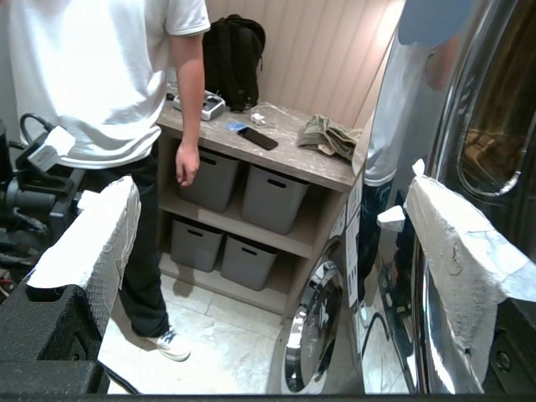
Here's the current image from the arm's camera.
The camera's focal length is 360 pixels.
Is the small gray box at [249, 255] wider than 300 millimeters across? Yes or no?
No
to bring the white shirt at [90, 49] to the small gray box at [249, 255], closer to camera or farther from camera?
farther
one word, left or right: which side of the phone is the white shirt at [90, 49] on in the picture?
left
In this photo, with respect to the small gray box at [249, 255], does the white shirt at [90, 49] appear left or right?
left
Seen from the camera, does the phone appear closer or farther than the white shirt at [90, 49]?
farther
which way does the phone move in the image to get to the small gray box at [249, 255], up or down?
down
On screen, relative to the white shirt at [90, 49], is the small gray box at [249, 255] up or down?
down
